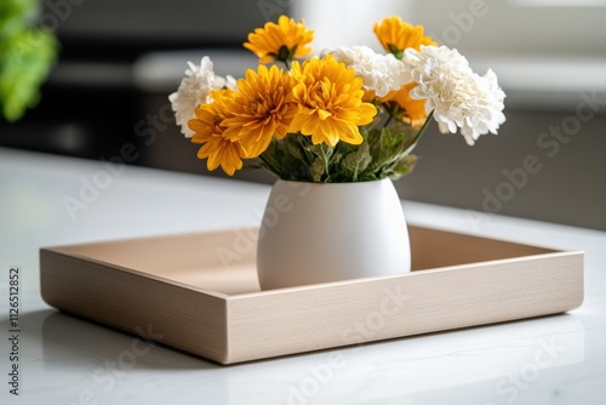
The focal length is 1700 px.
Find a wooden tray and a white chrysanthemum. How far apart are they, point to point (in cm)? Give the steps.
Wooden tray: pixel (313, 314), depth ≈ 119.7 cm
White chrysanthemum: pixel (456, 91), depth ≈ 124.2 cm
Offset in the image plane ≈ 19.1 cm
Depth offset = 124.2 - 119.7 = 4.5 cm
Total distance = √(offset in the image plane² + depth offset²) = √(19.1² + 4.5²) = 19.6 cm
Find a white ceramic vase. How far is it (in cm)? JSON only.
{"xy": [331, 233], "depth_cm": 126.5}
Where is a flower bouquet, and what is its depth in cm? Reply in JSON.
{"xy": [332, 140], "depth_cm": 119.4}
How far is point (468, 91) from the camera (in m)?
1.246
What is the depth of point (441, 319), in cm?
126.2
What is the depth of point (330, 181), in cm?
128.3
